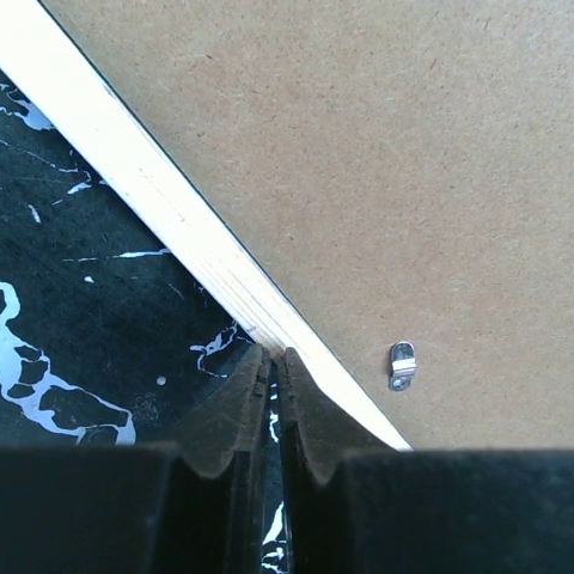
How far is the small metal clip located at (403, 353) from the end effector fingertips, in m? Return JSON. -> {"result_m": 0.063}
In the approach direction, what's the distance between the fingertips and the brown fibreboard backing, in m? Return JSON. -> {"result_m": 0.054}
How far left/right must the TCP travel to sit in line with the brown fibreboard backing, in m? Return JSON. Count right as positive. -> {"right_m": 0.072}
